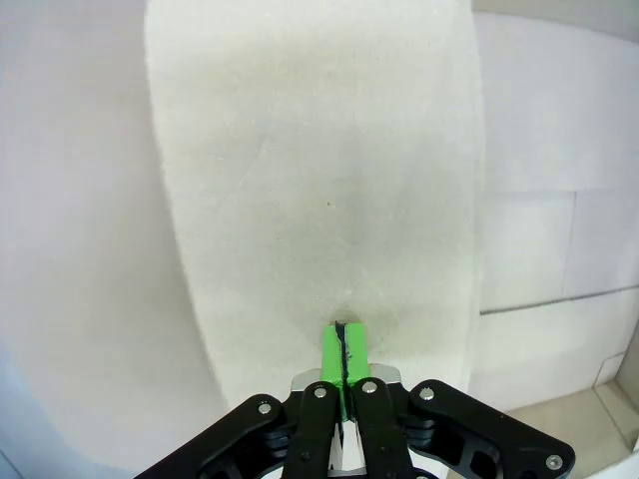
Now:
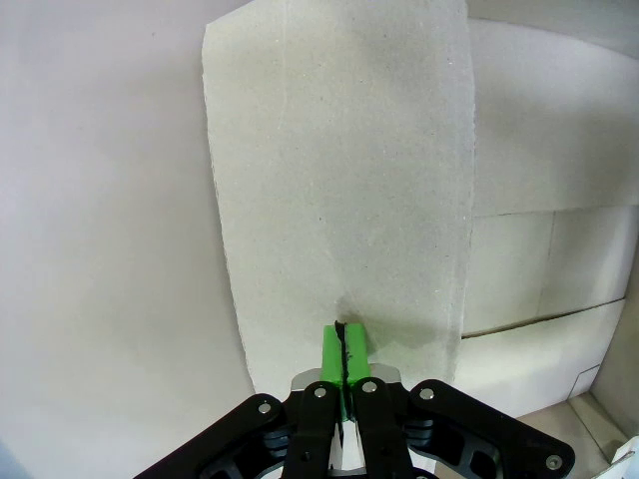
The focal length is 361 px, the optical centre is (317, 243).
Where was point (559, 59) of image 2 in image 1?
[573, 47]
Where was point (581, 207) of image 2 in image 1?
[601, 189]
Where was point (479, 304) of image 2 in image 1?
[504, 280]
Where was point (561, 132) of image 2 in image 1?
[578, 116]
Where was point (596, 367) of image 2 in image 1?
[621, 355]
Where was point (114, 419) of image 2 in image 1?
[154, 387]
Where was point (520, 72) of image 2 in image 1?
[536, 60]
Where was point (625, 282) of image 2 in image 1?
out of view
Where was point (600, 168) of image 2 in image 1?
[618, 151]
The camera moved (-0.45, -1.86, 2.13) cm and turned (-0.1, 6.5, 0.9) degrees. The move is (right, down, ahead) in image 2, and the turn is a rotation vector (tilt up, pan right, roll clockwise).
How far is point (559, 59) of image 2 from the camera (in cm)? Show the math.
Same point in image 1: (573, 47)
Lens distortion: too large to triangulate
Depth by eye: about 18.1 cm
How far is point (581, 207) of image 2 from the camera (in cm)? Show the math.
Same point in image 1: (601, 189)
Lens distortion: too large to triangulate
Depth by eye: about 22.0 cm
